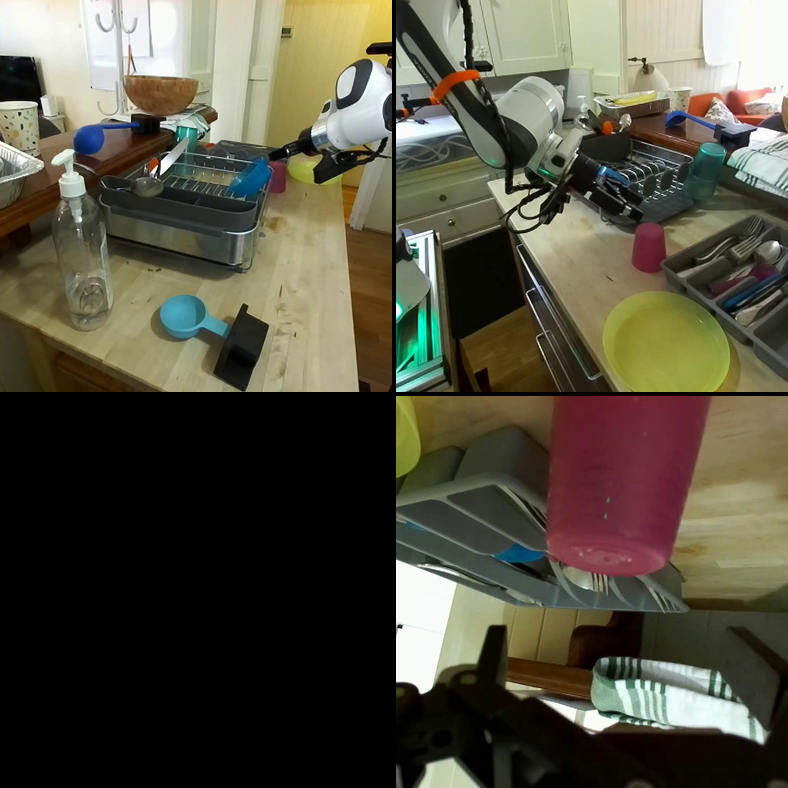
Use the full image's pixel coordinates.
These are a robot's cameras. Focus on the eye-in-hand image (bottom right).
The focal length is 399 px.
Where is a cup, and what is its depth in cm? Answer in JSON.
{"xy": [623, 478], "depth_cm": 15.4}
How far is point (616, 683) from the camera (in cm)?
46.7
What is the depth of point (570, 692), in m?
0.559
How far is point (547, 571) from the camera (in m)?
0.491
